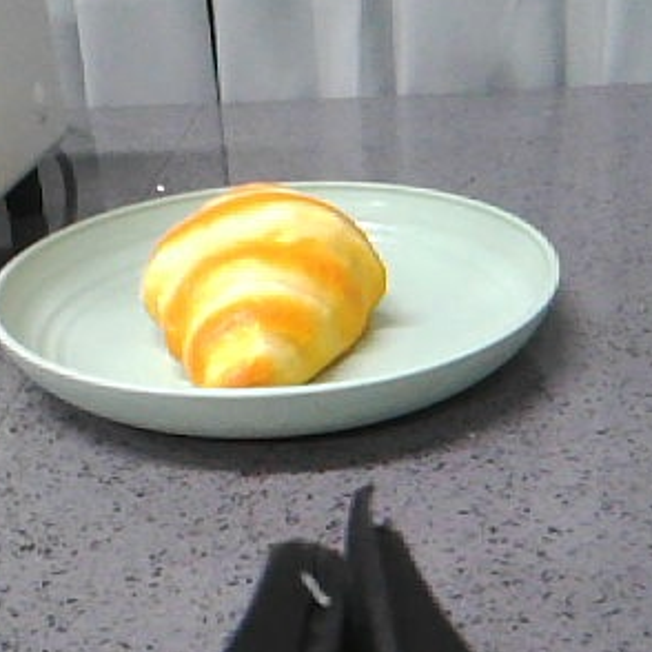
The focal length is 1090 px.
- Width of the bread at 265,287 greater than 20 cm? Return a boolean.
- False
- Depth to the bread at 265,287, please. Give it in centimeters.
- 33.9 cm.
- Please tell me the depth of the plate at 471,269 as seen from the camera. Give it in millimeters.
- 420 mm.
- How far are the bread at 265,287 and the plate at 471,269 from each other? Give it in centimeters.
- 11.1 cm.
